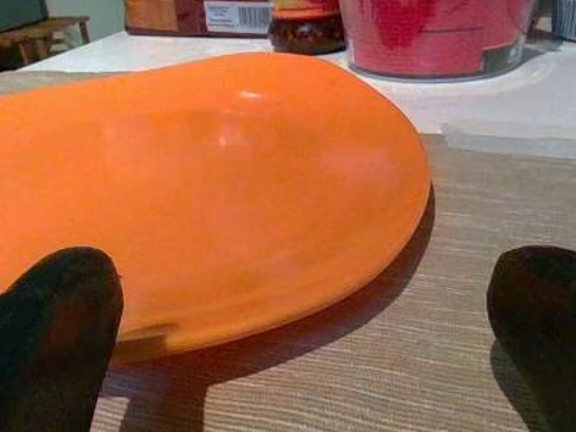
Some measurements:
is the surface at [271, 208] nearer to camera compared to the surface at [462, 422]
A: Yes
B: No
B: No
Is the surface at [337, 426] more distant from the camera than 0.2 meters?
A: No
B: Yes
A: No
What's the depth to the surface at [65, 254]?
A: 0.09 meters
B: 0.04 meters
A: 0.09 meters
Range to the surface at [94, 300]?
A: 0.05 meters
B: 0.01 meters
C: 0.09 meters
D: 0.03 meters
C: 0.09 meters
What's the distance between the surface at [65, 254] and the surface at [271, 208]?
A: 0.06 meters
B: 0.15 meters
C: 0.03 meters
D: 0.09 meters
D: 0.09 meters
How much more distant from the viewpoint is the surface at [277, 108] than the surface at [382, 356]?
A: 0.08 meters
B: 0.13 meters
B: 0.13 meters
